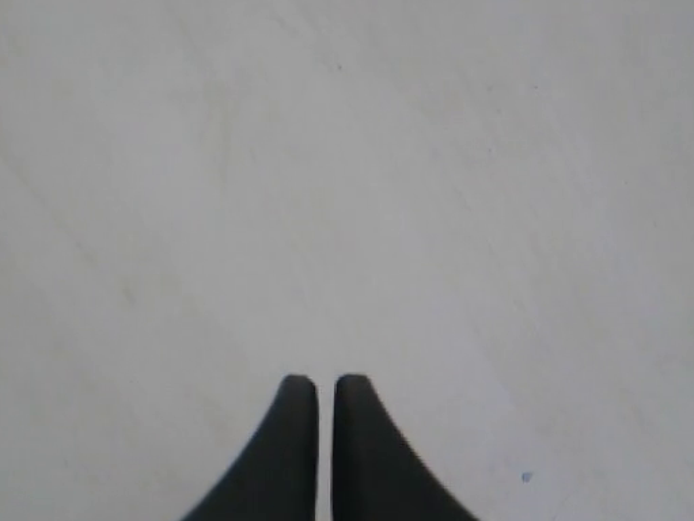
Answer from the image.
The estimated depth of pixel <524, 476> from the camera is 287 mm.
Measured from the camera, pixel <526, 381> is 277 mm away.
The 3D distance between pixel <22, 455> and pixel <279, 343> comes to 113 mm.
From the lens, pixel <576, 29> is about 246 mm away.
